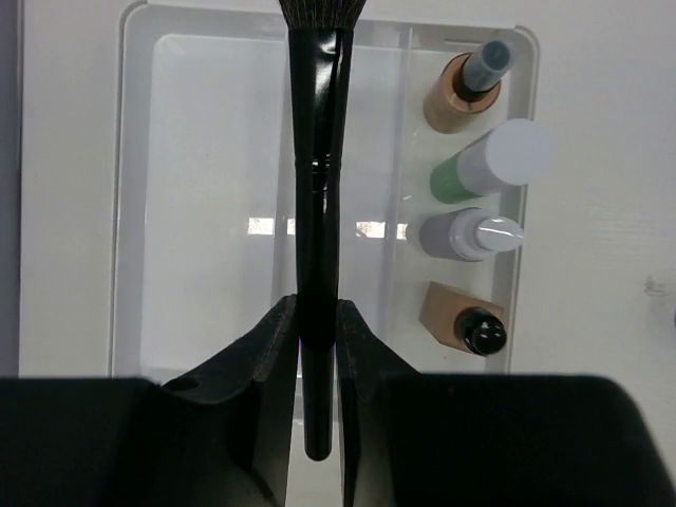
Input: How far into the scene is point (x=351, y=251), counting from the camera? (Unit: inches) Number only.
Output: 12.2
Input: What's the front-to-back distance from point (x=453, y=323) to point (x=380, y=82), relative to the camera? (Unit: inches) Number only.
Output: 2.9
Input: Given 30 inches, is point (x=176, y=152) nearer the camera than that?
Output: yes
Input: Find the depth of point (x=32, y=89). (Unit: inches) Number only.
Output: 12.3
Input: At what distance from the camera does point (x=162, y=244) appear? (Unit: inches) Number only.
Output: 12.3
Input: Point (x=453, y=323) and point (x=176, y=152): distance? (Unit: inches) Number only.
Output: 9.1
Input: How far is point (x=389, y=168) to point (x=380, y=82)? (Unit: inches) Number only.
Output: 2.5
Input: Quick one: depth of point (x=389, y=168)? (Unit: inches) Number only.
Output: 12.1
